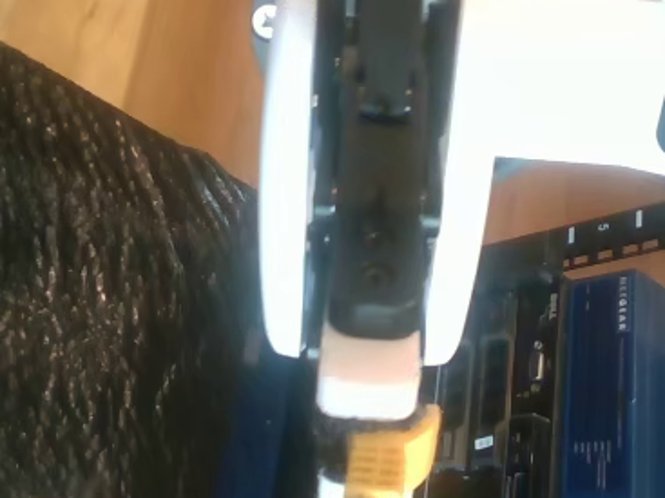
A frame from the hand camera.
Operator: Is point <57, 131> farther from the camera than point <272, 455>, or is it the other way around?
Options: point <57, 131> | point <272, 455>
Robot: point <272, 455>
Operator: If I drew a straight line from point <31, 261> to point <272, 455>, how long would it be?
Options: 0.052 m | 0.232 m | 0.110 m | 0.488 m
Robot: 0.232 m
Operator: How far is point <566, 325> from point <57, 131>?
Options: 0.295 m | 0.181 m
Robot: 0.295 m
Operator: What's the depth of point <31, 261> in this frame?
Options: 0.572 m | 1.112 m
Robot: 0.572 m
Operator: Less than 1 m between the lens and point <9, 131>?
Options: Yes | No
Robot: Yes
